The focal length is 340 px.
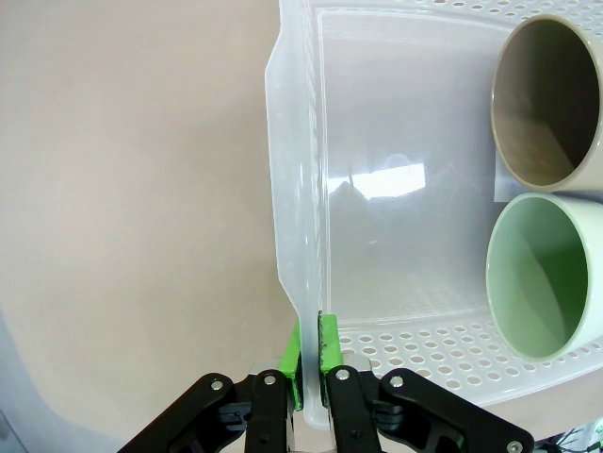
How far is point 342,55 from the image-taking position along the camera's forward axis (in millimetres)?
179

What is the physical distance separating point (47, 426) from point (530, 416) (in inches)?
21.50

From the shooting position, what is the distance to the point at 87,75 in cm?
20.0

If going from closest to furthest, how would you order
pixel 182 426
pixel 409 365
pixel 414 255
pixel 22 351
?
pixel 182 426 < pixel 409 365 < pixel 414 255 < pixel 22 351

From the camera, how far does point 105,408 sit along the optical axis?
0.880ft

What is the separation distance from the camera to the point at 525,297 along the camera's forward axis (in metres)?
0.16

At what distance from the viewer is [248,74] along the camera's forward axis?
0.20 m

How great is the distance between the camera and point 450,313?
22.0cm

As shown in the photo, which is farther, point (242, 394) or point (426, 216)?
point (426, 216)

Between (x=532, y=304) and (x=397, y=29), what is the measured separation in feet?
0.58

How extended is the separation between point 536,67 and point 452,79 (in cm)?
5.5

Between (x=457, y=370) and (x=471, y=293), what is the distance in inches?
2.69

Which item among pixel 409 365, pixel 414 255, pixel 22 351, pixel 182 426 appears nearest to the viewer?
pixel 182 426

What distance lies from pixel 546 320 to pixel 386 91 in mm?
159

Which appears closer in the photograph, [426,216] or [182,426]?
[182,426]

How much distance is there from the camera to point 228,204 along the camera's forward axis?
218mm

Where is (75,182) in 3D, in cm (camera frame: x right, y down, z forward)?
(-16.3, -3.8, 21.8)

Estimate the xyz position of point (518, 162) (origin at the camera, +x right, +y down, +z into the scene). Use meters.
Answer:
(0.120, -0.038, 0.153)

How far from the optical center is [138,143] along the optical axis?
21.1 cm

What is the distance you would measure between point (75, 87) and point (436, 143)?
0.838ft

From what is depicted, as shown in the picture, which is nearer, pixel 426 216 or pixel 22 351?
pixel 426 216

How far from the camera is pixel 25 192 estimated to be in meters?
0.22

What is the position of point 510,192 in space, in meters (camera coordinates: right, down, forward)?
(0.145, -0.027, 0.196)
